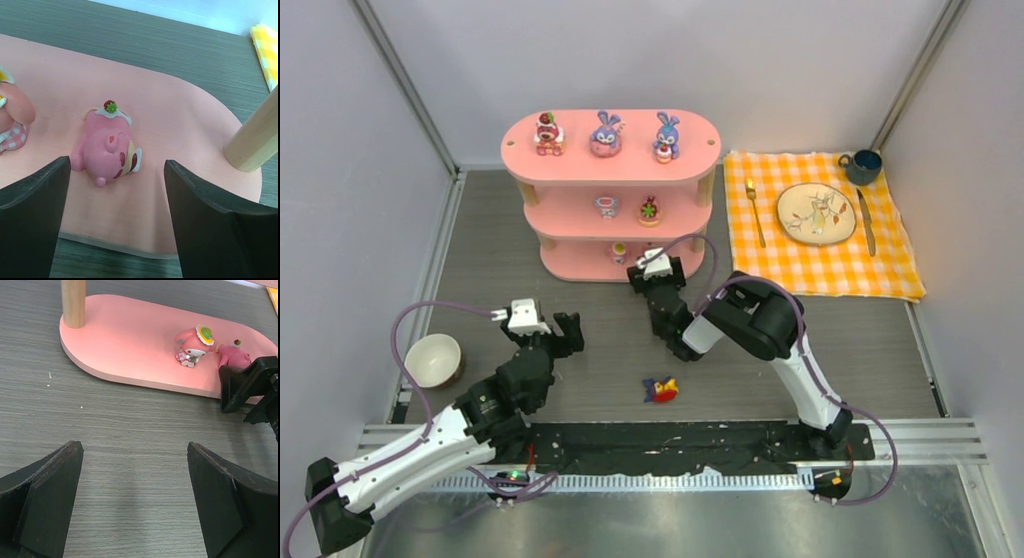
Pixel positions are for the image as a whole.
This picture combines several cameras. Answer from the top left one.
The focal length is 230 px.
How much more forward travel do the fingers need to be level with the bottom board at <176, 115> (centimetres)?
~6.6 centimetres
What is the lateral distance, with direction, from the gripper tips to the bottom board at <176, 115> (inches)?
Right: 2.1 inches
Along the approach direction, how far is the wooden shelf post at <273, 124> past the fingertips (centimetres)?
~1.7 centimetres
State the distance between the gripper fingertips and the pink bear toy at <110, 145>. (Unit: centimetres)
~2.1 centimetres
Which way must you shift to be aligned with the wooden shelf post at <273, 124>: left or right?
Right
